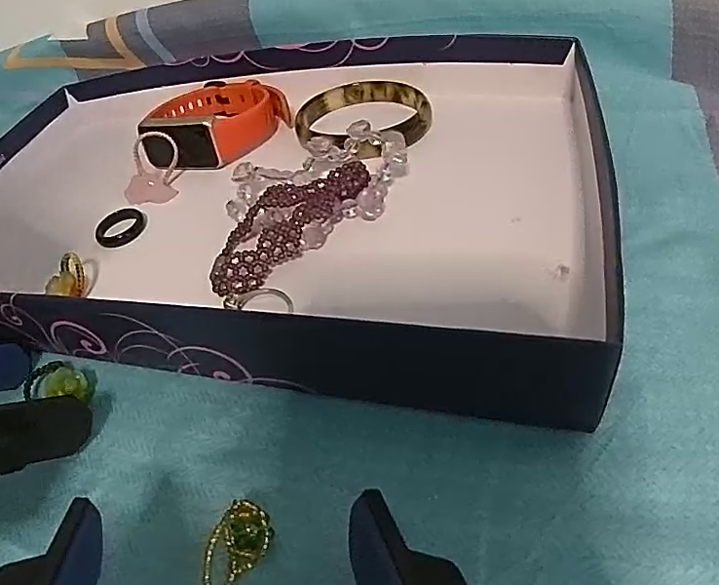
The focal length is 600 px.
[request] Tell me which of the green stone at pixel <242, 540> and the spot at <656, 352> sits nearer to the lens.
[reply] the green stone at pixel <242, 540>
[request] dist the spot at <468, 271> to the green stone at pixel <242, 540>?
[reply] about 11 cm
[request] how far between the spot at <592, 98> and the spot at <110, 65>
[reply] about 35 cm
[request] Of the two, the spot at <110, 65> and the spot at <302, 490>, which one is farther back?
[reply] the spot at <110, 65>
